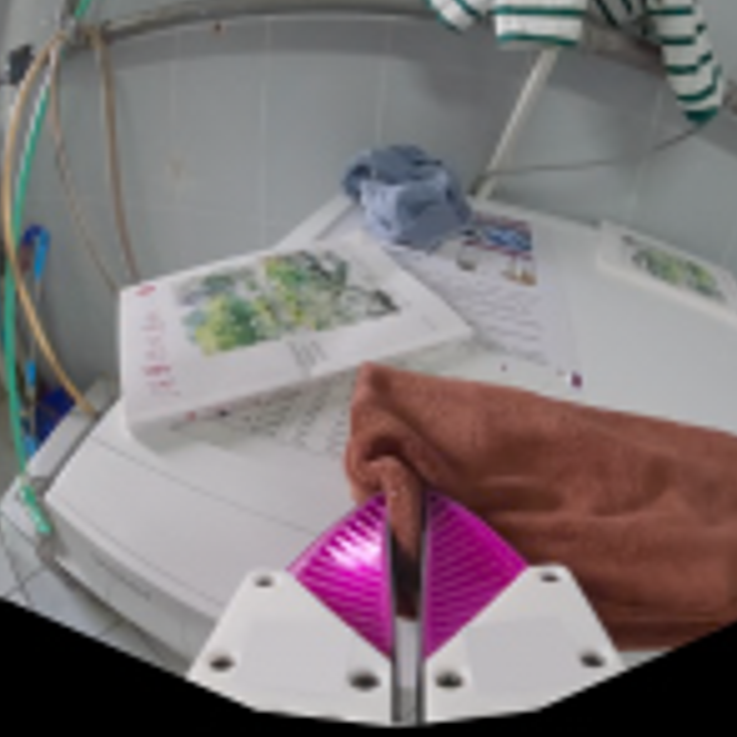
- the surface at (82, 112) depth value (millimetres): 685
- depth to the surface at (102, 283) (millimetres): 960
- the surface at (97, 564)–the surface at (493, 659) distance (millimetres): 203
- the surface at (97, 564) depth value (millimetres): 177
- the surface at (82, 228) camera distance (millimetres): 648
- farther target (the surface at (248, 22), the surface at (228, 428)): surface at (248, 22)
- distance camera to the surface at (493, 659) (millimetres): 69
